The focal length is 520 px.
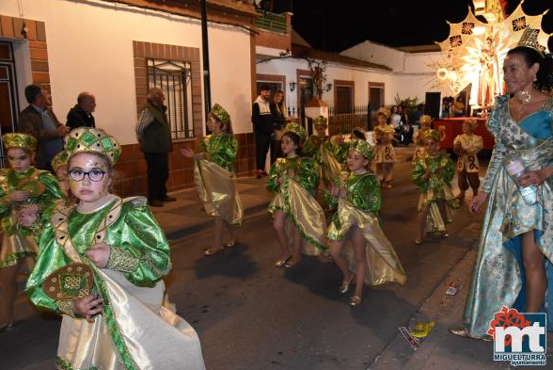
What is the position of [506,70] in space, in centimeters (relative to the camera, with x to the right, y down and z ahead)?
(160, -80, 359)

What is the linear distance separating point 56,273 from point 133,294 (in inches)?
16.5

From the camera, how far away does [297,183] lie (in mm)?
6097

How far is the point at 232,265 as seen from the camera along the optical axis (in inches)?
251

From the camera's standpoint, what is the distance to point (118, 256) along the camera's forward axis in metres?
2.38

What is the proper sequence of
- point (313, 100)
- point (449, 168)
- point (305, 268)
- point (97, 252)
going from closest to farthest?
point (97, 252) → point (305, 268) → point (449, 168) → point (313, 100)

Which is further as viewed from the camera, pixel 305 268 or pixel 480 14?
pixel 480 14

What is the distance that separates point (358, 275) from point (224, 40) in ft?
28.5

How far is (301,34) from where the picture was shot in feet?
131

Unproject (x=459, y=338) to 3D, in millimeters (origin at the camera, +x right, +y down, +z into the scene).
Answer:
(1400, 1173, 3941)

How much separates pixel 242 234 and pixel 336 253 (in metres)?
3.05

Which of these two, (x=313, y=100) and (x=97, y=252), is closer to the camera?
(x=97, y=252)

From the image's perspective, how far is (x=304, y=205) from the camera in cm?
600

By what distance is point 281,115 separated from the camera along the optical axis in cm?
1309

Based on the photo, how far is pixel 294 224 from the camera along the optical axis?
19.7 ft

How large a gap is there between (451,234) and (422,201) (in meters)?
0.89

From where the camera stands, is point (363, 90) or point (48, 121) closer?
point (48, 121)

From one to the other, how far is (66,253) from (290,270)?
3.89 meters

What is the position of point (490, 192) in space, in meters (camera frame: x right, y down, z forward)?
(1.56, 0.05, 3.75)

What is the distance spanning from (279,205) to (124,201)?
3.50 meters

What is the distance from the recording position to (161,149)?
960cm

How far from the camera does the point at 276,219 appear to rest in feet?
20.0

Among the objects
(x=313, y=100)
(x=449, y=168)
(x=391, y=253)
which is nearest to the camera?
(x=391, y=253)
